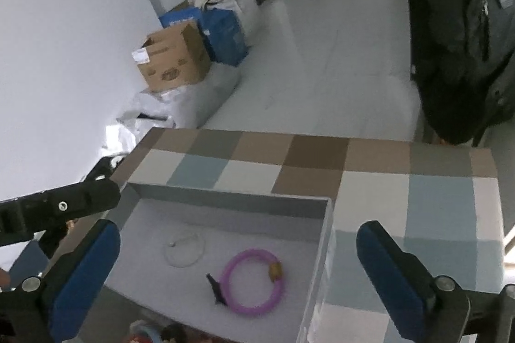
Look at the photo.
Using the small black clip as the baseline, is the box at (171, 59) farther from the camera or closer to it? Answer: Farther.
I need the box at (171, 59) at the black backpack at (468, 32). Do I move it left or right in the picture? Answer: Right.
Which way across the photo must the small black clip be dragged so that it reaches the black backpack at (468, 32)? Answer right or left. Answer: Right.
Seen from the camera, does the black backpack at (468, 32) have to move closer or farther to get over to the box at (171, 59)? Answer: Farther.
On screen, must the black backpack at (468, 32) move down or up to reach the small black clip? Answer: Down.
